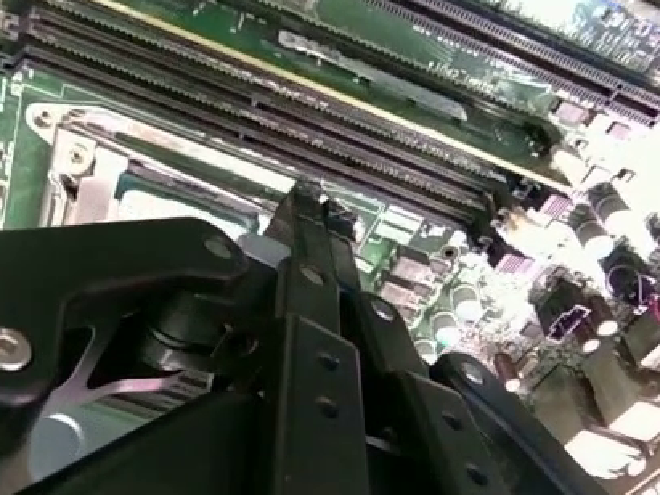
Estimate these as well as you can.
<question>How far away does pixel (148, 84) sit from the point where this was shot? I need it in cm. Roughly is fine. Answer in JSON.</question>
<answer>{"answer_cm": 17}</answer>
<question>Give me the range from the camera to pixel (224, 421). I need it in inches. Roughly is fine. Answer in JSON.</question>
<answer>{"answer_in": 3}</answer>
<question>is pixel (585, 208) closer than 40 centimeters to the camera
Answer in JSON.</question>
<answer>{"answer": true}</answer>
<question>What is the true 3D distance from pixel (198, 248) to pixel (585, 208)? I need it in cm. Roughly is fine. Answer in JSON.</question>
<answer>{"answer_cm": 13}</answer>
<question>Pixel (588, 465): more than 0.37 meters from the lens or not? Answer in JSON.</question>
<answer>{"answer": false}</answer>
